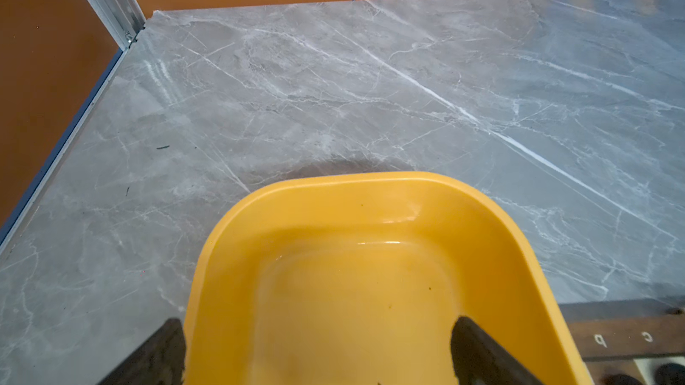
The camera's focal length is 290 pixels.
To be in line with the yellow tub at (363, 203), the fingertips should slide 3.0 cm right.
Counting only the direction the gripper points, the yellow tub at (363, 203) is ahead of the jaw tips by 9.1 cm.
